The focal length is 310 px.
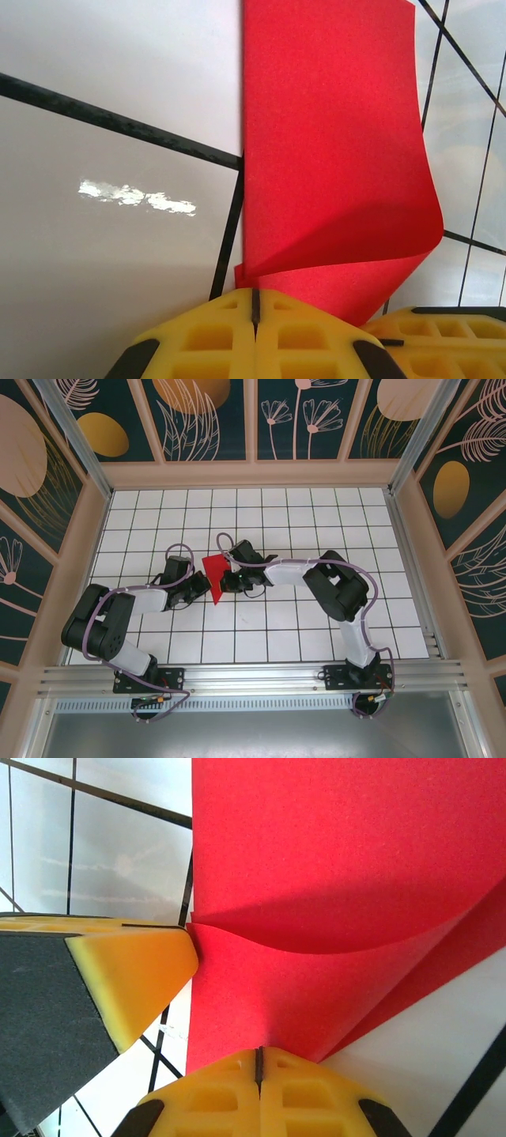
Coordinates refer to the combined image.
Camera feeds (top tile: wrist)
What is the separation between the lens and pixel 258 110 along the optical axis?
0.092m

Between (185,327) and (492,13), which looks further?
(492,13)

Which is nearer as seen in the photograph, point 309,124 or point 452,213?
point 309,124

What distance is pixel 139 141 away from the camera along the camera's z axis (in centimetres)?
7.2

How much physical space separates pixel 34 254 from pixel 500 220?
1.008 ft

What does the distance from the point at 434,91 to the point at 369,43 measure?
0.062m

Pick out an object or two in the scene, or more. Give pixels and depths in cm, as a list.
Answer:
- paper (332, 142): 11.2 cm

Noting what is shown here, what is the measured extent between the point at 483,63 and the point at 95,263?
0.797ft

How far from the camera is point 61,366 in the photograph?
6.7cm

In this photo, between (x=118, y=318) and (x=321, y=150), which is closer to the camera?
(x=118, y=318)

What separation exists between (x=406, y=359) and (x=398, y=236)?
0.052m

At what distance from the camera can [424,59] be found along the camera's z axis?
150 mm

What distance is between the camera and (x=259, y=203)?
0.309 ft

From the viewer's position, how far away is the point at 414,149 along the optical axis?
0.480ft

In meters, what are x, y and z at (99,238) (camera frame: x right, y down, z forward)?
(-0.034, 0.011, 0.069)

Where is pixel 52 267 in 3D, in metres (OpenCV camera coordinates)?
(-0.041, 0.016, 0.064)

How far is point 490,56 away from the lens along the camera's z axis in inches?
8.01

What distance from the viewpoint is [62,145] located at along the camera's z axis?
0.207ft
